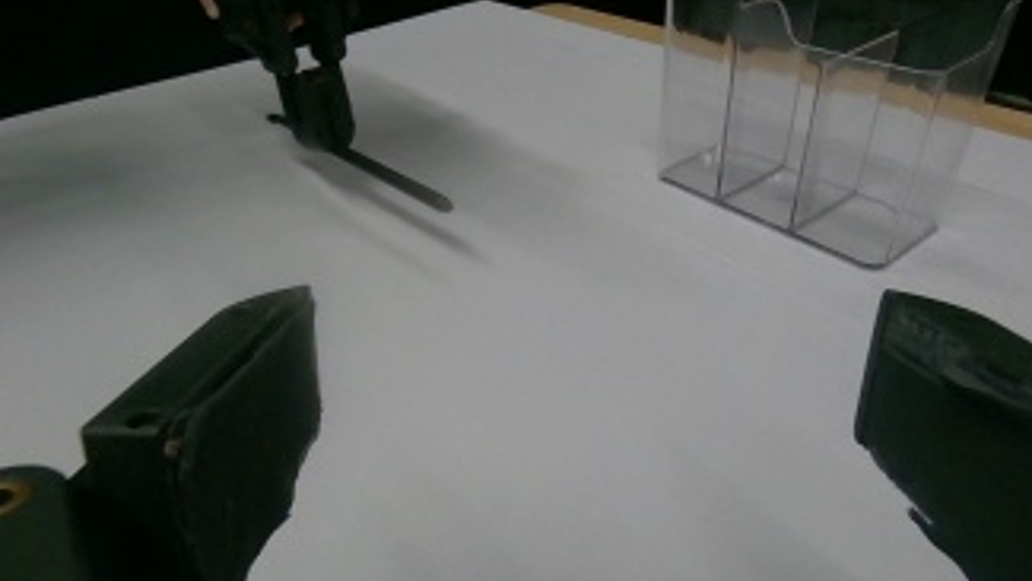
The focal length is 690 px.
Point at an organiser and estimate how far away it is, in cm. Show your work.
Position in the image: (830, 65)
Edges: (666, 91), (971, 134)
Apparent size = sqrt((971 - 666)^2 + (134 - 91)^2) = 308 px
True size: about 13.1 cm
Depth = focal length * true size / apparent size = 690 * 13.1 / 308 = 29.3 cm
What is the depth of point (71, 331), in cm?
29.1
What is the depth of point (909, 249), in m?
0.304
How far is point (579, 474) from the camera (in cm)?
21.6
